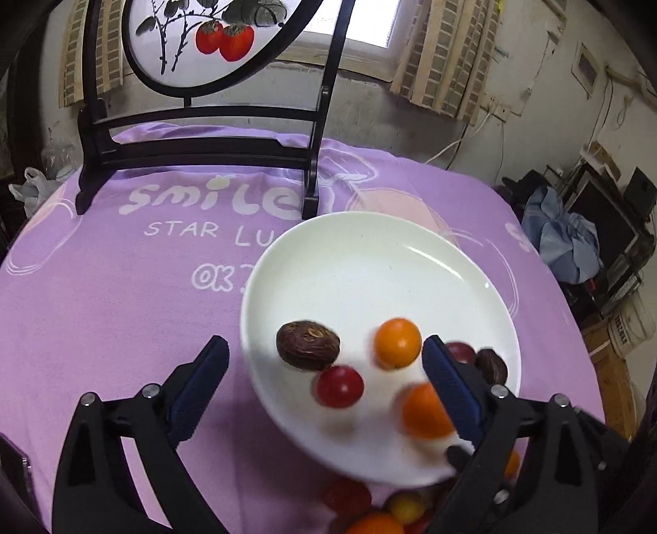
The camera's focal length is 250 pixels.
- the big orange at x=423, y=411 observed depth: 5.4 in
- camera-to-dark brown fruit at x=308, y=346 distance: 6.3 in
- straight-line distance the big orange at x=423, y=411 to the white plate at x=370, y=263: 6.1 in
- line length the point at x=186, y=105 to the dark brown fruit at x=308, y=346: 12.1 in
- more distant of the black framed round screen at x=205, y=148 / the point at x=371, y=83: the point at x=371, y=83
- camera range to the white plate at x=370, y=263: 10.0 in
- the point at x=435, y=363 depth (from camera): 3.8 in
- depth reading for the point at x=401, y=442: 5.7 in
